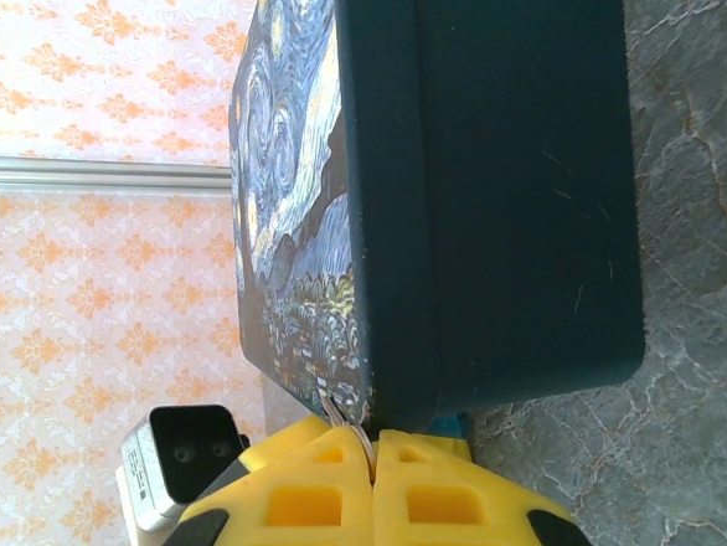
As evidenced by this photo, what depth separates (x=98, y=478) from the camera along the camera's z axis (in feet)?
2.063

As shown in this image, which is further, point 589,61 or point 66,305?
point 66,305

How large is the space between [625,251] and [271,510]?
0.095 m

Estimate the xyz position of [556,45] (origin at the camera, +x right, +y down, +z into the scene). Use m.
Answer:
(0.043, -0.051, 0.106)

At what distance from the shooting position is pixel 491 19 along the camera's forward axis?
10.0 cm

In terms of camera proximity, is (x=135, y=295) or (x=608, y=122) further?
(x=135, y=295)

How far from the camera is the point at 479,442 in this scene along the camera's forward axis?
18.4 centimetres

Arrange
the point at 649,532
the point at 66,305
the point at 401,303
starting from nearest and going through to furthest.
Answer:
1. the point at 401,303
2. the point at 649,532
3. the point at 66,305

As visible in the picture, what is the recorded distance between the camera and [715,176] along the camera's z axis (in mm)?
99

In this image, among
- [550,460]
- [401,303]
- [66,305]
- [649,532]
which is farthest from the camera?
[66,305]

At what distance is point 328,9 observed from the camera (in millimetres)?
94

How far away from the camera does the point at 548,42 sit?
0.346 feet

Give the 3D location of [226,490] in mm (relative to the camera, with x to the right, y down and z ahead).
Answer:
(-20, 31, 70)

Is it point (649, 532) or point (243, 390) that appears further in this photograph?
point (243, 390)

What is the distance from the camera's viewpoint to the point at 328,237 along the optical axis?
103mm

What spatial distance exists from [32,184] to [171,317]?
27.5 centimetres

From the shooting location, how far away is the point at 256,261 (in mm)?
185

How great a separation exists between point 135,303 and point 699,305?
2.412 ft

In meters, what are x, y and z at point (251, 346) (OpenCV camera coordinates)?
(-0.049, 0.032, 0.213)

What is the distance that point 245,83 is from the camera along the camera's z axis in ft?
0.596

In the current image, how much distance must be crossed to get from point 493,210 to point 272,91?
7.9 cm

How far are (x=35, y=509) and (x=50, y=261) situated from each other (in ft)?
1.063

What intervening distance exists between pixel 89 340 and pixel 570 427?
27.49 inches
